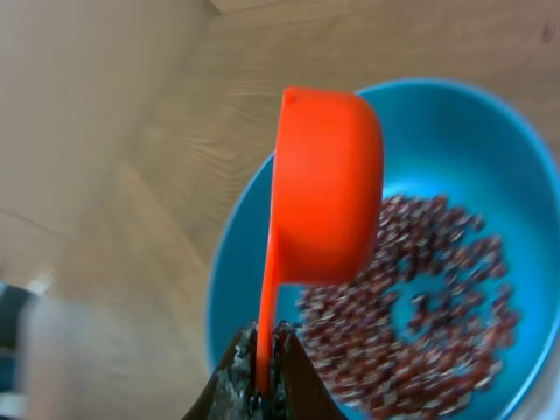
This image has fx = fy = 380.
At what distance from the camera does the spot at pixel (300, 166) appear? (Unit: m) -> 0.095 m
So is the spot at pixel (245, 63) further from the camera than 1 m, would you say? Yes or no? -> No
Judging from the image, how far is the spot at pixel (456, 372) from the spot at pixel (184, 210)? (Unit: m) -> 0.411 m
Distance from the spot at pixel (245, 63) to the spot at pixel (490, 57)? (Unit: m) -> 0.394 m
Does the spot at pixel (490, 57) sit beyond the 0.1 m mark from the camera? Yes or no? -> Yes
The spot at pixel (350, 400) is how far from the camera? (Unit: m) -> 0.180 m
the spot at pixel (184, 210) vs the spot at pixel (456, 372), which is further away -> The spot at pixel (184, 210)
